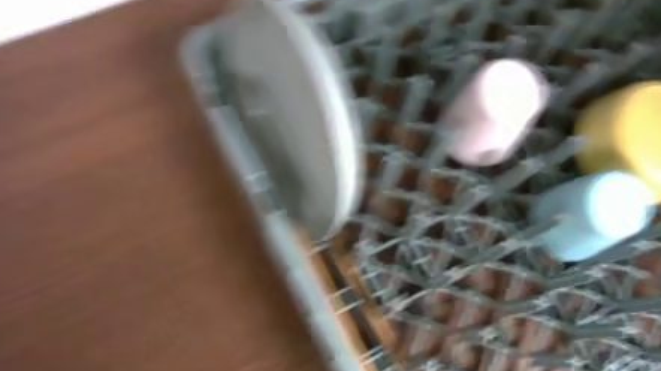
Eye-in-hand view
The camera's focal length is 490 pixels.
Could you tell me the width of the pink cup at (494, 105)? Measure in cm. Approximately 7.0 centimeters.
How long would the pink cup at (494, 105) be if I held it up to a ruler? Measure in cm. around 10.4 centimeters
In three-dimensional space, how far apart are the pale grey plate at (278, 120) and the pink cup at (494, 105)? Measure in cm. Roughly 17.7 centimeters.
